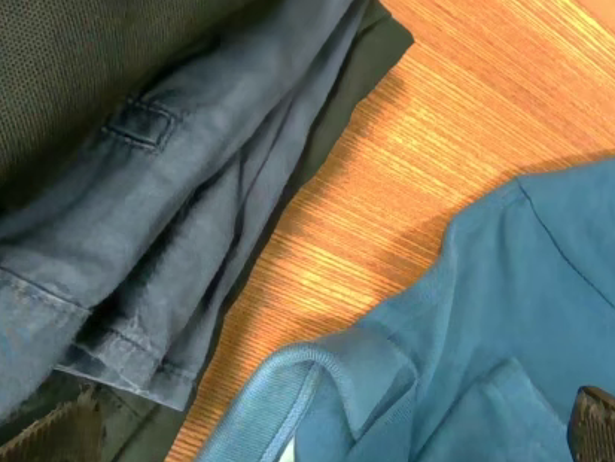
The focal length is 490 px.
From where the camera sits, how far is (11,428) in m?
0.08

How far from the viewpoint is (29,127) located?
0.392ft

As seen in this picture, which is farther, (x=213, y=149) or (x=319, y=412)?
(x=319, y=412)

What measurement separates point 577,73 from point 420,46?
12.1 cm

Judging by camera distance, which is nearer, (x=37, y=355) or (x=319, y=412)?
(x=37, y=355)

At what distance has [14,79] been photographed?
11.4cm

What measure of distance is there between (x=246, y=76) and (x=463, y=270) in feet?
0.56

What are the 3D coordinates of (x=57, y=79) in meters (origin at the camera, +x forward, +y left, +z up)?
(0.120, 0.059, 0.036)

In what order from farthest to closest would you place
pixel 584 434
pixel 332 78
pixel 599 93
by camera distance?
pixel 599 93, pixel 332 78, pixel 584 434

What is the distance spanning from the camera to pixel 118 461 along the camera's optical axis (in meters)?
0.18

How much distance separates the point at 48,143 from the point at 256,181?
7.7 cm

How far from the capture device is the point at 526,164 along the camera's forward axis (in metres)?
0.30

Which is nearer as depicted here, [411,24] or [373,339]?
[373,339]

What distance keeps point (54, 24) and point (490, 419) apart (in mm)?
275

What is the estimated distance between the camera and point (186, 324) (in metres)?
0.17

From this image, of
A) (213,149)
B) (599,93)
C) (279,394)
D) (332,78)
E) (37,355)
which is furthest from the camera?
(599,93)

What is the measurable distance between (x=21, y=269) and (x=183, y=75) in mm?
78

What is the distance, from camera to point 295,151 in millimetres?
199

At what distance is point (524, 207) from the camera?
0.29 metres

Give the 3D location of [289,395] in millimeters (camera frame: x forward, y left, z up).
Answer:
(236, 8, -81)

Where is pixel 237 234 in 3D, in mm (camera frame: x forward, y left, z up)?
(185, 26, -1)

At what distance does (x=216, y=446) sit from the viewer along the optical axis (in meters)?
0.22

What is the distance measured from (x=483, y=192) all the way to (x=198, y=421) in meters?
0.20
